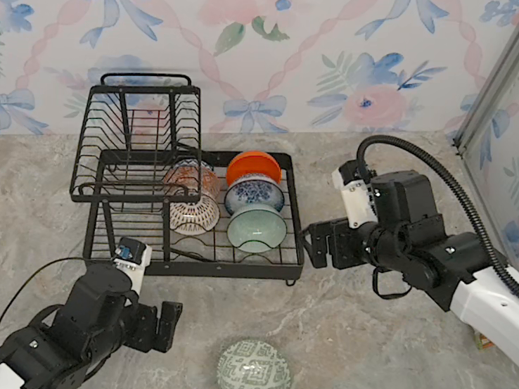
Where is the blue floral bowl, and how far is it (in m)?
(253, 190), 1.073 m
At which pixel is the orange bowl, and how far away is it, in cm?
(249, 163), 107.3 cm
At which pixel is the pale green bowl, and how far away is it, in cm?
(257, 228), 100.7 cm
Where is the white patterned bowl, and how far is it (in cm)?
(198, 217), 105.8 cm
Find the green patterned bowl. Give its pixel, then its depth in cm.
(254, 376), 87.3 cm
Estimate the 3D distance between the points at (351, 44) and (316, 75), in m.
0.100
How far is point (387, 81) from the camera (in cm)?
115.0
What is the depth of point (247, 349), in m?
0.872
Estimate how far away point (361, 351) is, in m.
0.912
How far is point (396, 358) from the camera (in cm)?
90.8
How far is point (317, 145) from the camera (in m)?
1.228
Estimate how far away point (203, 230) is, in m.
1.046
